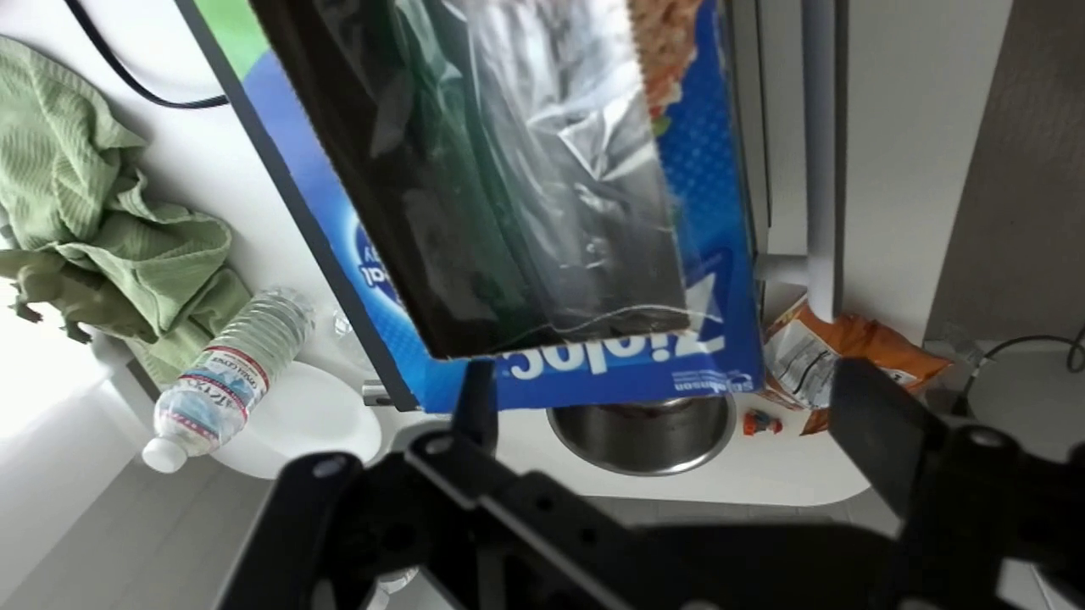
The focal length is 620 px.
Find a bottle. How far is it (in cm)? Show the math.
Position in the image: (213, 396)
Edge pixels: (151, 466), (305, 298)
Span in the image = sqrt((305 - 151)^2 + (466 - 298)^2) = 228 px
Real span: about 19.4 cm
Distance from the camera = focal length * real span / span in the image = 620 * 19.4 / 228 = 52.8 cm
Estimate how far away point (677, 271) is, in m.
0.177
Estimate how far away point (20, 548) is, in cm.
61.5
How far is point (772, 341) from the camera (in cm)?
49.4
